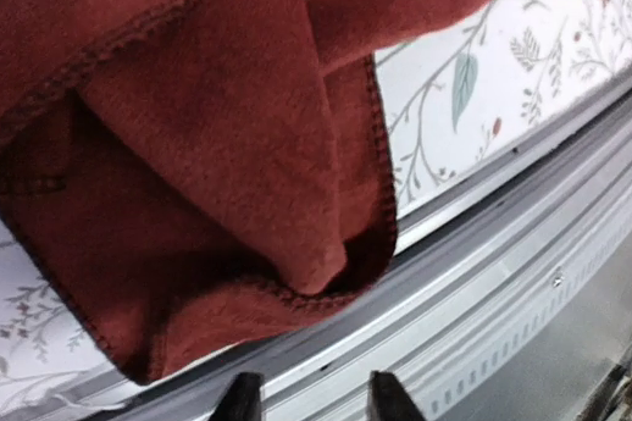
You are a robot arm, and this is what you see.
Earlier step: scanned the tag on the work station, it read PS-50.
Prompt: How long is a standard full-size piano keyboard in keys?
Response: A standard full-size piano keyboard is 88 keys long.

Prompt: State whether the grey rail @ (x=514, y=295) appears left or right of the gripper.
Response: right

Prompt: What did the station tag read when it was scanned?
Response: It read PS-50.

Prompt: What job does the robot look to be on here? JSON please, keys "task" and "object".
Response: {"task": "probably handling or folding fabric", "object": "rust-red cloth"}

Prompt: How far is the grey rail @ (x=514, y=295) beyond where the jaws currently end, along the gripper axis, in cm?
Response: 11.8

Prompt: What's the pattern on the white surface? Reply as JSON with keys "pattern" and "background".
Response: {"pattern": "thin branches with leaves and small berries", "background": "white"}

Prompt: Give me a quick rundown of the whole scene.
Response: A rust-red cloth with stitched edges lies bunched up on a white surface printed with plants. A silver metal edge with long grooves runs diagonally past it. Two dark gripper tips poke in at the bottom of the frame.

